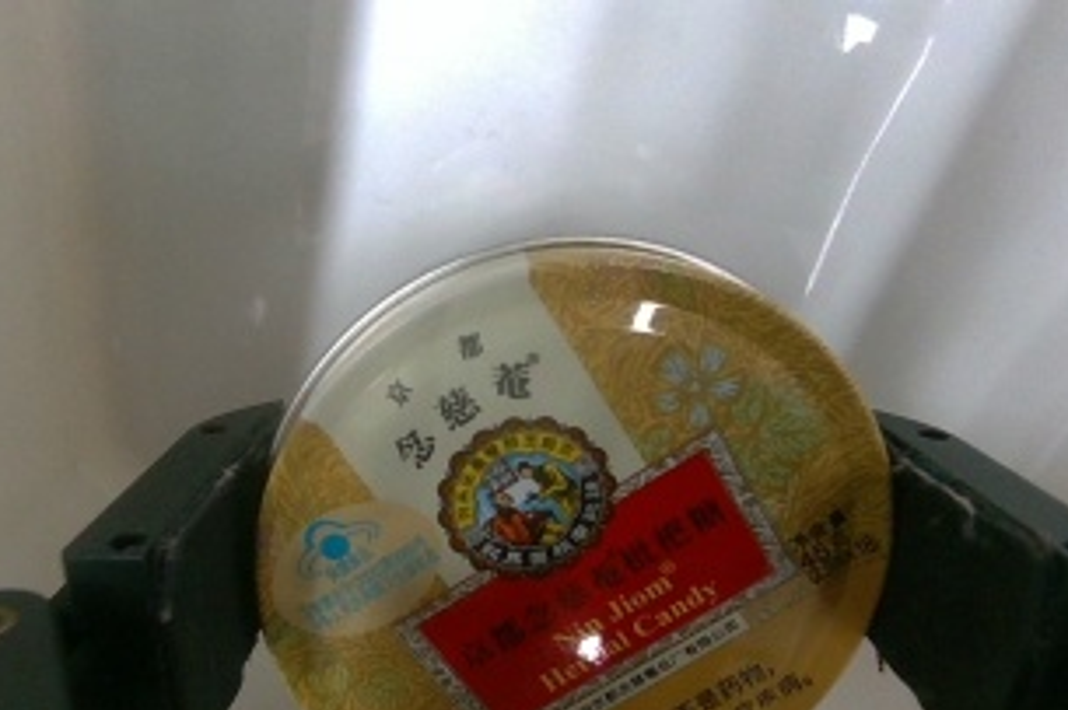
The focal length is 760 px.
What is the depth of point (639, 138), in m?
0.099
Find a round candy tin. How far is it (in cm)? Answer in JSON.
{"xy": [576, 533], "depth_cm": 7.6}
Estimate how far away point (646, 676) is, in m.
0.081
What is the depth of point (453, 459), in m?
0.074
